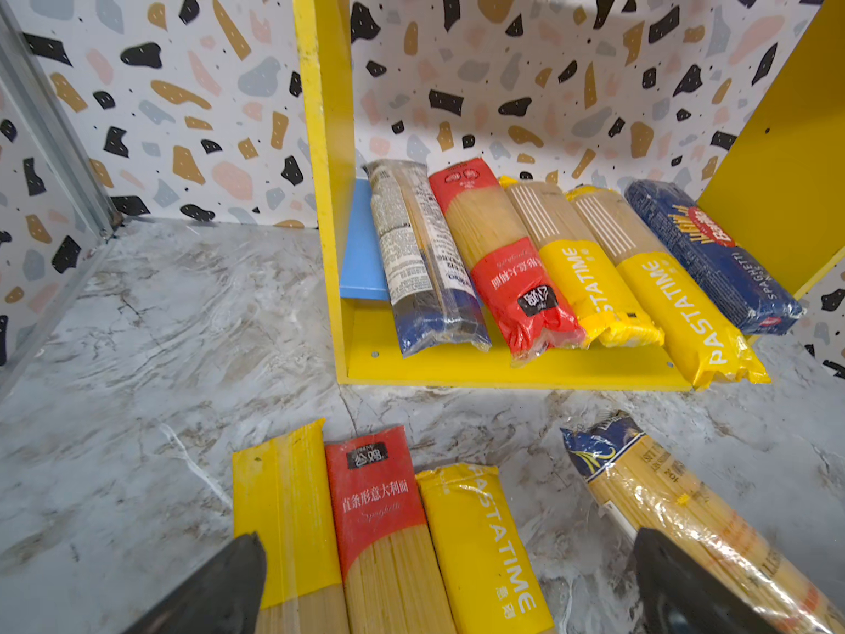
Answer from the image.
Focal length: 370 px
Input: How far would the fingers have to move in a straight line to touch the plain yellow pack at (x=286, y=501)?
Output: 288 mm
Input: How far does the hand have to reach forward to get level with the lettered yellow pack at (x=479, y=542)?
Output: 163 mm
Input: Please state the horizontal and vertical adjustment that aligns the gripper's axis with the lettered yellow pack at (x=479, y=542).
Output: right: 27 mm, down: 209 mm
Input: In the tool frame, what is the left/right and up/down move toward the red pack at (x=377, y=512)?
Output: left: 64 mm, down: 185 mm
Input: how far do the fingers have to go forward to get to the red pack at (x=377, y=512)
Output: 174 mm
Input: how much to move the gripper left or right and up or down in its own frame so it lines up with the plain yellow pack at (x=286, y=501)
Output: left: 145 mm, down: 174 mm
